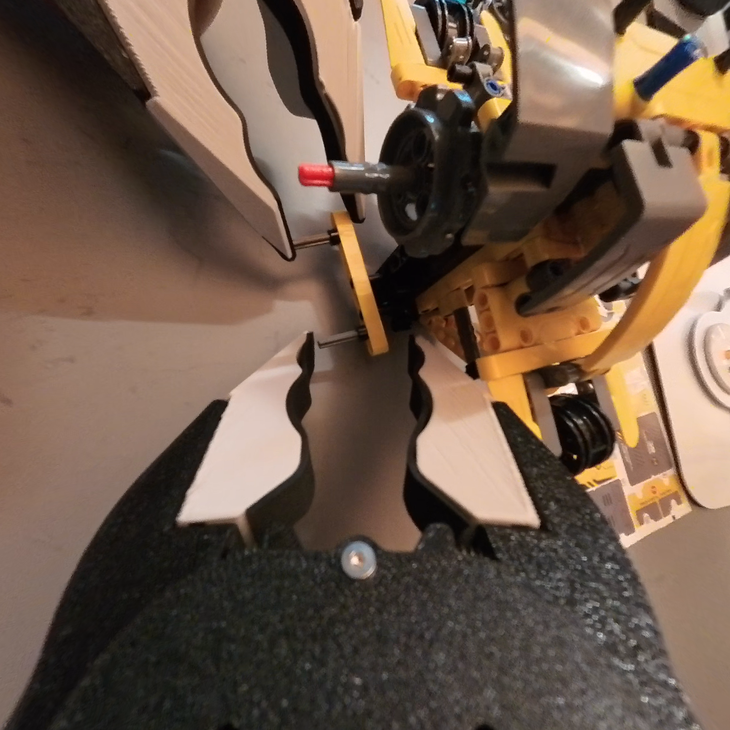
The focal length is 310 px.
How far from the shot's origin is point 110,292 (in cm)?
13.3

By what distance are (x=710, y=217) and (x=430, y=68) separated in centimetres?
10.5

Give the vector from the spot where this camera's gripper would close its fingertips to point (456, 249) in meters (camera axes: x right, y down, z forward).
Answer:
(0.033, -0.027, -0.043)

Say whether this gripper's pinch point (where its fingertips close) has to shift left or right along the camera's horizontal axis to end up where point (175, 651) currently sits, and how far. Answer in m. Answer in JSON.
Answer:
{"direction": "left", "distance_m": 0.026}

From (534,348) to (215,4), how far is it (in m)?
0.193

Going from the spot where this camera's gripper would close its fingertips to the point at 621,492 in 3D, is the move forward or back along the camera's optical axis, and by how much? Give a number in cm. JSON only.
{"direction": "forward", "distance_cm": 5.4}

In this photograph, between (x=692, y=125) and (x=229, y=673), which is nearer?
(x=229, y=673)

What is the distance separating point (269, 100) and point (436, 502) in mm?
222

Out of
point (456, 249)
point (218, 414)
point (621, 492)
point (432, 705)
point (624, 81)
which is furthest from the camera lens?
point (621, 492)

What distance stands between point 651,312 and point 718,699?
0.304m

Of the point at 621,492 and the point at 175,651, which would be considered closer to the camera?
the point at 175,651

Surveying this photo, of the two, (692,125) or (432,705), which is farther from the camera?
(692,125)

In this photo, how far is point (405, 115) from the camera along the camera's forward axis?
0.251 feet

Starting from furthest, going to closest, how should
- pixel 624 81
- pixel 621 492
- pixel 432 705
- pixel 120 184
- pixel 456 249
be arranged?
pixel 621 492 > pixel 120 184 > pixel 456 249 > pixel 624 81 > pixel 432 705

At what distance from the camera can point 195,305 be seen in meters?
0.143

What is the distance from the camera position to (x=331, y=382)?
15.7cm

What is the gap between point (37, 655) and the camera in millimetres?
106

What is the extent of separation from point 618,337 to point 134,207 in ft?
0.647

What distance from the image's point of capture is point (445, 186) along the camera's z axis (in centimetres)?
7.3

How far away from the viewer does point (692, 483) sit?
0.740ft

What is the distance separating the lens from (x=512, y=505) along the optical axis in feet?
0.212

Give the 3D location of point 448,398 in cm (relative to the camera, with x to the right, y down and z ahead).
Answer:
(2.6, 1.0, 9.4)

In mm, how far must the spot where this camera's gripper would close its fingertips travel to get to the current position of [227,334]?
66

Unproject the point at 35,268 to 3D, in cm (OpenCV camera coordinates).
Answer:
(-13.5, -3.9, 12.6)

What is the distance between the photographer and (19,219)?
0.127m

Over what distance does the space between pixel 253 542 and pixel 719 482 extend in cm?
34.6

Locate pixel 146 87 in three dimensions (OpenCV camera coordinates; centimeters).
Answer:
(-6.5, -8.2, 9.1)
